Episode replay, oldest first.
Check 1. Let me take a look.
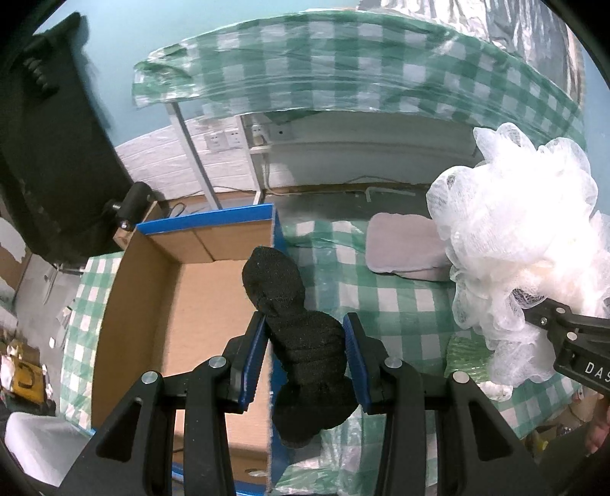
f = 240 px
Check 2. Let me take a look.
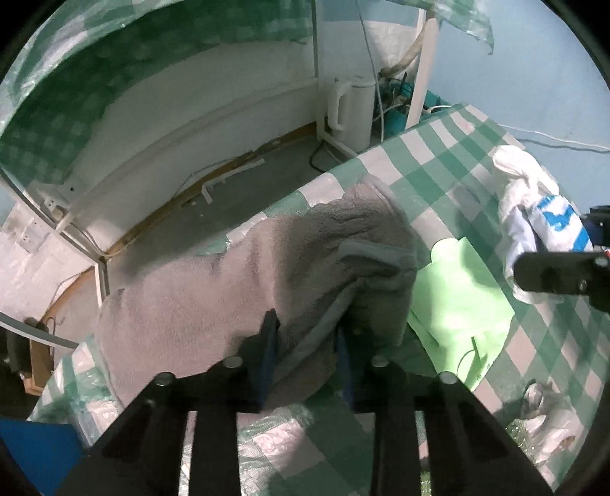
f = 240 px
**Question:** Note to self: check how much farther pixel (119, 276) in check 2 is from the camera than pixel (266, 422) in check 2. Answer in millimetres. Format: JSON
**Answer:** {"value_mm": 458}

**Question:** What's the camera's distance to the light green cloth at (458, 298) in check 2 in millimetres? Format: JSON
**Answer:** {"value_mm": 135}

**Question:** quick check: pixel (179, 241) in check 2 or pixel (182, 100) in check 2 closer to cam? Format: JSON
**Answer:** {"value": "pixel (182, 100) in check 2"}

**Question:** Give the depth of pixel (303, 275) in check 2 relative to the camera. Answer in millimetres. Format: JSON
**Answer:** {"value_mm": 106}

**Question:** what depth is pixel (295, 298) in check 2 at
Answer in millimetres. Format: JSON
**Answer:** {"value_mm": 102}

